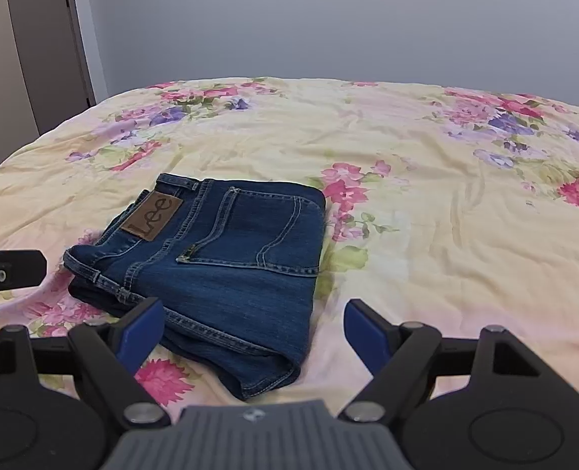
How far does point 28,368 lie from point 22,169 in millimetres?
771

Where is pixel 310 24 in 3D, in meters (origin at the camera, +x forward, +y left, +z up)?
(1.919, -0.144, 1.198)

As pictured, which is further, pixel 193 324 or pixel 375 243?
pixel 375 243

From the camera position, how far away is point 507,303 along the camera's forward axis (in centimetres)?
33.8

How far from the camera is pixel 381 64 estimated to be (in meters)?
1.91

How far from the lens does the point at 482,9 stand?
5.018 feet

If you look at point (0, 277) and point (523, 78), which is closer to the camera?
point (0, 277)

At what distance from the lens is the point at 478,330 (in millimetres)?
319

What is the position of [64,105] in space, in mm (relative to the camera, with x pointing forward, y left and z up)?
(2349, 1682, 970)

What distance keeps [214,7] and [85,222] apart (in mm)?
2124

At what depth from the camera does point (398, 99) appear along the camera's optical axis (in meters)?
0.85

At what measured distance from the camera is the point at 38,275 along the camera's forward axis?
19.0cm

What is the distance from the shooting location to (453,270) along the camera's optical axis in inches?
15.28

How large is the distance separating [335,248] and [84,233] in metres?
0.32

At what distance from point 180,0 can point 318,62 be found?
1043 mm

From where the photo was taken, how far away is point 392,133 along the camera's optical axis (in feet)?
2.24

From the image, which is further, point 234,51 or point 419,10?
point 234,51

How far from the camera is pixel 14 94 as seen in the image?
1.46m

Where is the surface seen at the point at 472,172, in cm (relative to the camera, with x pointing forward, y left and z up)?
(54.1, -29.0, 9.4)

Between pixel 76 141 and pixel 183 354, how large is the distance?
0.64 m

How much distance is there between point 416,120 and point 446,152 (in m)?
0.17

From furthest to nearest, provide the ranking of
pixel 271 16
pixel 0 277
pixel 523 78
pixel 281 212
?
pixel 271 16
pixel 523 78
pixel 281 212
pixel 0 277

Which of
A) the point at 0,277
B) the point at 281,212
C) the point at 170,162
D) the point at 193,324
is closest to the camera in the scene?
the point at 0,277
